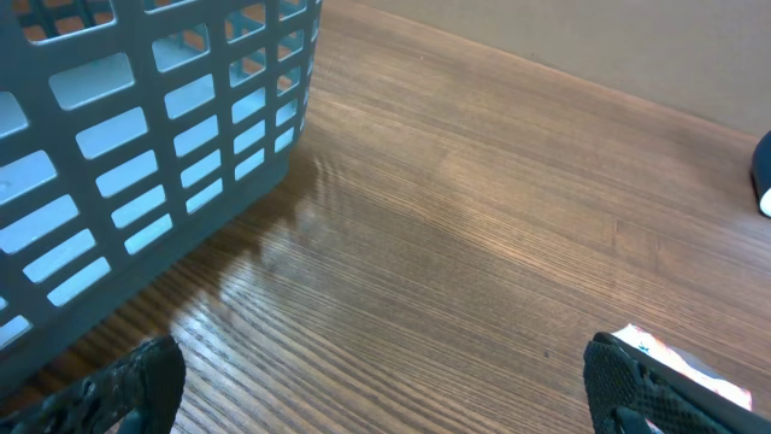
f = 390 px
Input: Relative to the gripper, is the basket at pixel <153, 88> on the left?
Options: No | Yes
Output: Yes
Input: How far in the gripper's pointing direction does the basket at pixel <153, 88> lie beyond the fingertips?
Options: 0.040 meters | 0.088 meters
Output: 0.088 meters
